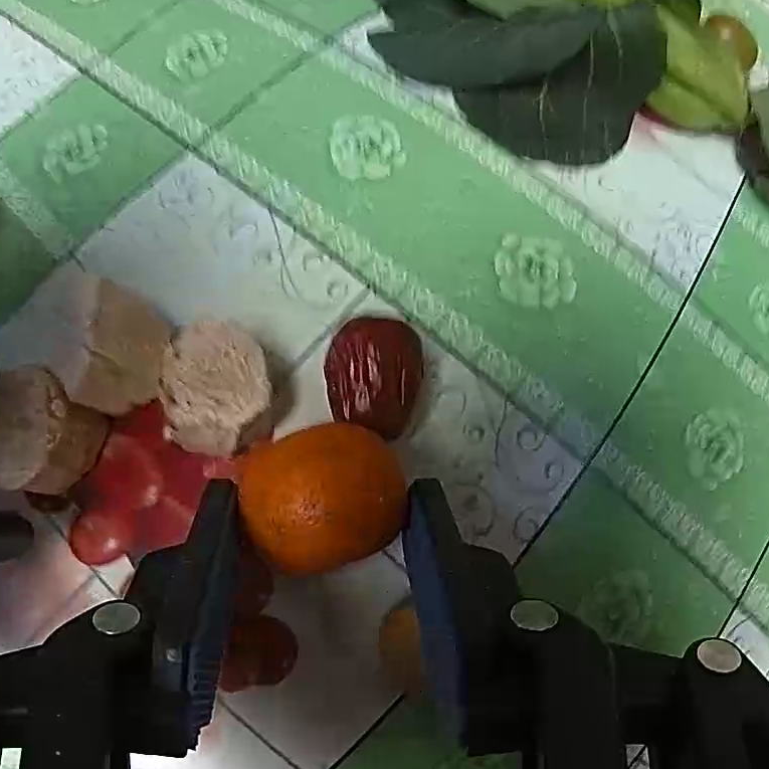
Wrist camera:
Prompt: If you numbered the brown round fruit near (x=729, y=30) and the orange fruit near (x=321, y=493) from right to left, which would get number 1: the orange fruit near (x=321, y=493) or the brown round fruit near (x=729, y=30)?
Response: the brown round fruit

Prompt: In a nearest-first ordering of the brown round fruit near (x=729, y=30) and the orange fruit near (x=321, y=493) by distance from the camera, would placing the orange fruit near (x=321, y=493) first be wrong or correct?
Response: correct

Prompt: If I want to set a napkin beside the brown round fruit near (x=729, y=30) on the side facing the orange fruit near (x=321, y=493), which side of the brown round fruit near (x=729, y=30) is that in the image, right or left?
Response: left

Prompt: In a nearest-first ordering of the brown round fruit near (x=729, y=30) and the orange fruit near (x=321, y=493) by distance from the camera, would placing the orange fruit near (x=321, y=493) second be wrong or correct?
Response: wrong

